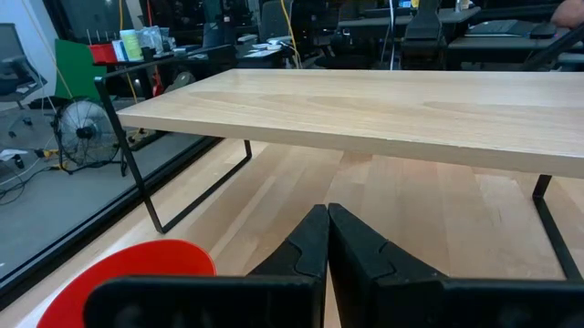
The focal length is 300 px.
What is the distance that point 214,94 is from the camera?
0.994 ft

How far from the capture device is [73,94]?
3155 millimetres

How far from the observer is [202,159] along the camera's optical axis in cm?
51.9

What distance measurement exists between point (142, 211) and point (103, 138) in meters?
2.780

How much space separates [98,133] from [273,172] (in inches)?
106.65

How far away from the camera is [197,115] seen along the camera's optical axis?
0.245m

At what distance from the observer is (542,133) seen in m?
0.168

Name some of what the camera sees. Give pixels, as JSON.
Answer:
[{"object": "red bowl", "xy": [119, 272]}]

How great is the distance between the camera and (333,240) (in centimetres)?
8.8

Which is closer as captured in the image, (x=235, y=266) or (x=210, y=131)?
(x=210, y=131)

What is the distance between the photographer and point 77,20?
3456 millimetres

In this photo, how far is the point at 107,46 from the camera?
244.4 centimetres

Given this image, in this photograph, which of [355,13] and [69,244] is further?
[355,13]

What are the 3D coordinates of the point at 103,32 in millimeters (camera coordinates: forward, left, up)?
(3453, 2257, 1600)

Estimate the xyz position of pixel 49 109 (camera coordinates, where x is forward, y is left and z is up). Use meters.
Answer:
(3.660, 3.068, 0.724)

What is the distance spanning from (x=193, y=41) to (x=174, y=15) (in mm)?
346

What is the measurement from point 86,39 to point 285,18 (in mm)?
2506

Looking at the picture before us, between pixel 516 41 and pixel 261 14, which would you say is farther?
pixel 261 14
